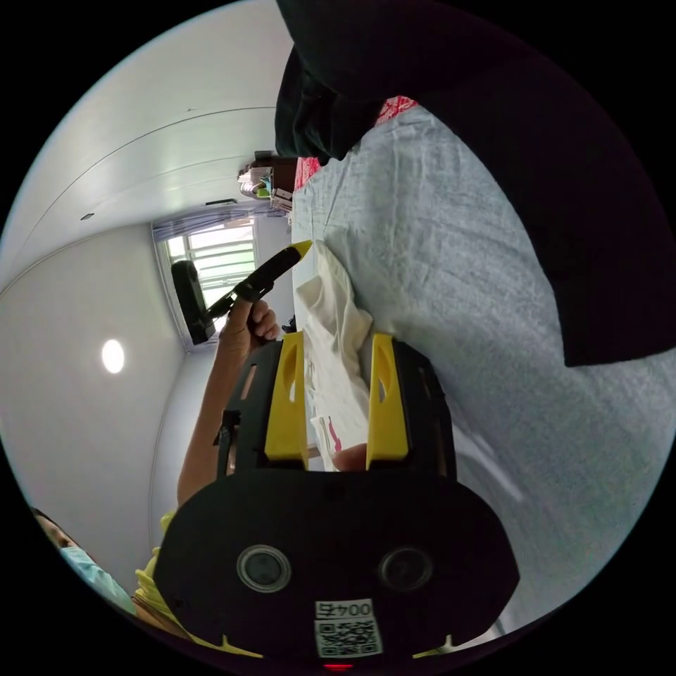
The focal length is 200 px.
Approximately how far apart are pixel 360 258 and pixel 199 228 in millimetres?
4516

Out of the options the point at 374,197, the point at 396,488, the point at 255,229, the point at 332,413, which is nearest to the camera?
the point at 396,488

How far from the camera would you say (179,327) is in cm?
391.7

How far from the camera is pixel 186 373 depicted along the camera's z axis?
12.738 ft

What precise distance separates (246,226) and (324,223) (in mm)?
4229

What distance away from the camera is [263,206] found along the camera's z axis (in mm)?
3156

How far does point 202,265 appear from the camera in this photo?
140.41 inches

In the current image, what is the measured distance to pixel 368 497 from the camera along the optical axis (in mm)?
45

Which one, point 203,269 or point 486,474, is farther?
point 203,269

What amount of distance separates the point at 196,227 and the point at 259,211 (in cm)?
134.3

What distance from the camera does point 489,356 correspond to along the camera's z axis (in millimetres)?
94

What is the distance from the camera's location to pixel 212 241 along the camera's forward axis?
11.003 feet

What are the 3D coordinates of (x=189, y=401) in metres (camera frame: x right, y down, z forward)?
(-3.191, 1.203, 3.394)

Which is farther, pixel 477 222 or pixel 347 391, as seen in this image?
pixel 347 391

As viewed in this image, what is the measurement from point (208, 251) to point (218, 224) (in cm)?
67.6

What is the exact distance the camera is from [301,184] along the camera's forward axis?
0.509 m

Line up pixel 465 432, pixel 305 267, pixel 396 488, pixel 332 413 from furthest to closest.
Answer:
pixel 305 267 > pixel 332 413 > pixel 465 432 > pixel 396 488

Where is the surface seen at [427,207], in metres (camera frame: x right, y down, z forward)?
(0.064, -0.100, 0.115)

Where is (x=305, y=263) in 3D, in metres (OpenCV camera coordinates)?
(-0.105, -0.250, 0.576)

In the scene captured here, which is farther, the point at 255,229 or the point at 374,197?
the point at 255,229

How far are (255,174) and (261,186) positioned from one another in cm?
63.2

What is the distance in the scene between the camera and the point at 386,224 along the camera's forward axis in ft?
0.546

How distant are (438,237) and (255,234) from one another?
4459 millimetres
